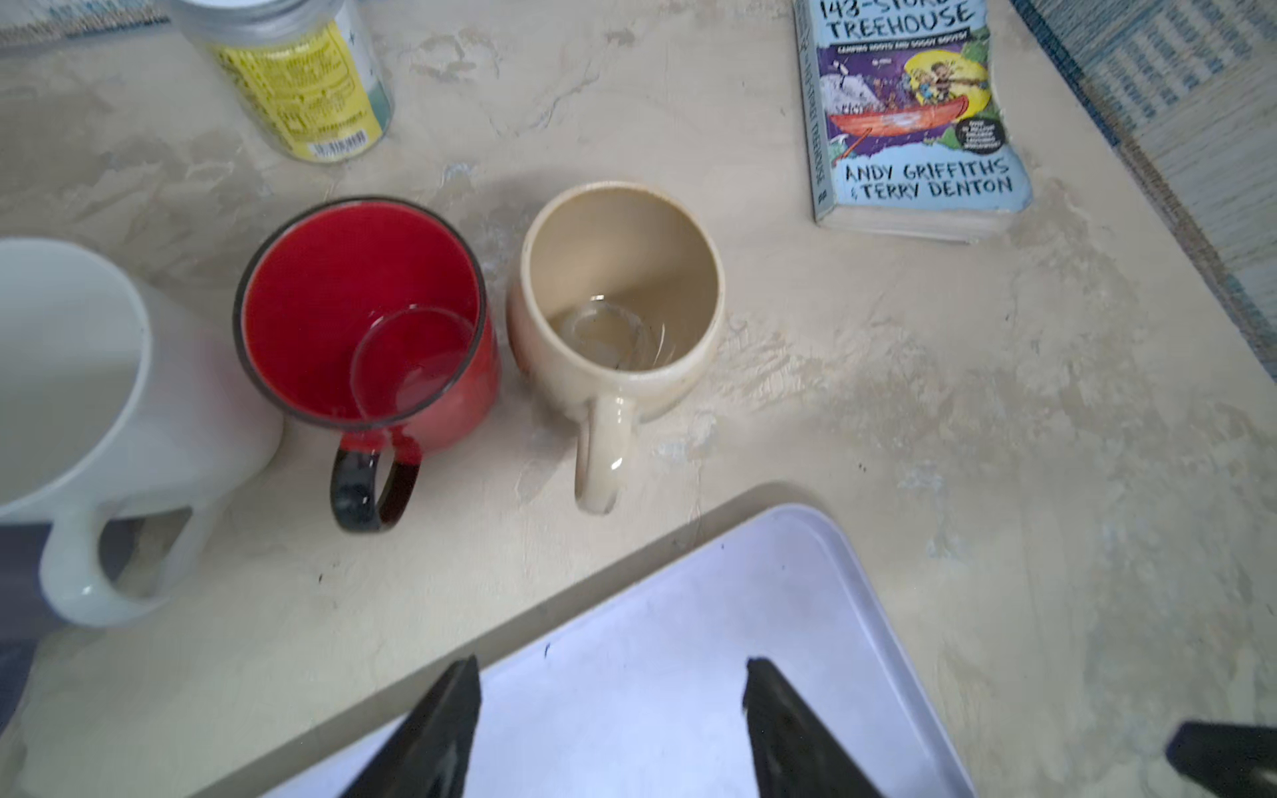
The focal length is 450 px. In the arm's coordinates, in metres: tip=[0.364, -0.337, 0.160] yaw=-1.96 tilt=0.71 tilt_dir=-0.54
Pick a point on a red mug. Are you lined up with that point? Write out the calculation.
Red mug: pixel (366, 311)
Where the gripper would land if lowered vertically: (574, 559)
Offset right in the picture ≈ -0.109 m
Offset up in the picture ≈ 0.118 m
Picture right, in the arm's axes = (cos(yaw), sin(yaw)) = (cos(-1.96), sin(-1.96)) = (-0.379, -0.925)
Picture up, in the arm's axes = (-sin(yaw), cos(yaw)) = (0.925, -0.379)
Move = offset right × picture right + offset up × picture up = -0.109 × (-0.379, -0.925) + 0.118 × (0.925, -0.379) = (0.150, 0.056) m
Target = tip + move = (0.364, -0.337) + (0.150, 0.056) = (0.514, -0.281) m
Distance to move = √(0.150² + 0.056²) = 0.160 m
Lined up (within 0.02 m)? 0.160 ≥ 0.02, so no
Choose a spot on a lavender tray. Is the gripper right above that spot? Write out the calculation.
Lavender tray: pixel (690, 622)
Where the gripper would land if lowered vertically: (574, 559)
Offset right in the picture ≈ 0.060 m
Offset up in the picture ≈ -0.030 m
Picture right, in the arm's axes = (cos(yaw), sin(yaw)) = (cos(-1.96), sin(-1.96)) = (-0.379, -0.925)
Picture up, in the arm's axes = (-sin(yaw), cos(yaw)) = (0.925, -0.379)
Move = offset right × picture right + offset up × picture up = 0.060 × (-0.379, -0.925) + (-0.030) × (0.925, -0.379) = (-0.050, -0.044) m
Target = tip + move = (0.364, -0.337) + (-0.050, -0.044) = (0.314, -0.381) m
Distance to move = √((-0.050)² + (-0.044)²) = 0.067 m
Lined up (within 0.02 m)? 0.067 ≥ 0.02, so no
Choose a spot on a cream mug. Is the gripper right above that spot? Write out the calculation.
Cream mug: pixel (622, 296)
Where the gripper would land if lowered vertically: (574, 559)
Offset right in the picture ≈ 0.026 m
Offset up in the picture ≈ 0.136 m
Picture right, in the arm's axes = (cos(yaw), sin(yaw)) = (cos(-1.96), sin(-1.96)) = (-0.379, -0.925)
Picture up, in the arm's axes = (-sin(yaw), cos(yaw)) = (0.925, -0.379)
Move = offset right × picture right + offset up × picture up = 0.026 × (-0.379, -0.925) + 0.136 × (0.925, -0.379) = (0.116, -0.076) m
Target = tip + move = (0.364, -0.337) + (0.116, -0.076) = (0.480, -0.413) m
Distance to move = √(0.116² + (-0.076)²) = 0.139 m
Lined up (within 0.02 m)? 0.139 ≥ 0.02, so no
